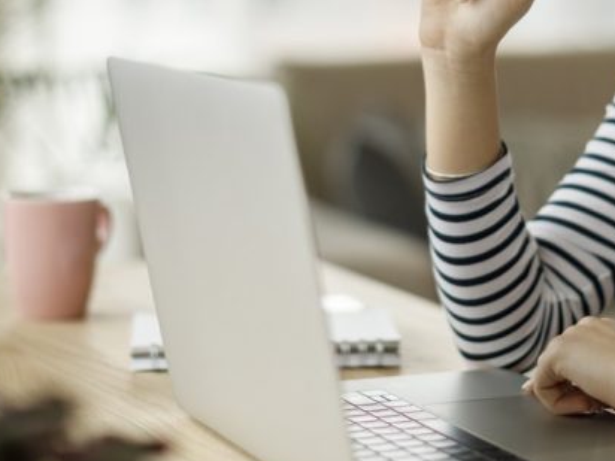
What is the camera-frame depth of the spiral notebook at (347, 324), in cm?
122.2
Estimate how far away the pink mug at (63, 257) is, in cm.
136.1
